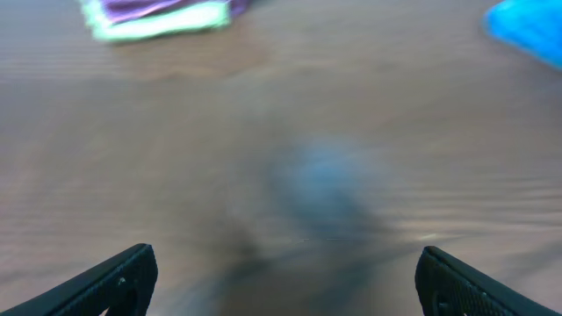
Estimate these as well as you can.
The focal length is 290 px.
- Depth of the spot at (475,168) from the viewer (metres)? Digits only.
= 0.233
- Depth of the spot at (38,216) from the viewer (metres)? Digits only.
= 0.204
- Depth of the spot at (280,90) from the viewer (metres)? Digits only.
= 0.280
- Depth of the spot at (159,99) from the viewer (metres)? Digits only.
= 0.271
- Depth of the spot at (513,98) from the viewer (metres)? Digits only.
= 0.279
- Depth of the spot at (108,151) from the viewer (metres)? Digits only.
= 0.237
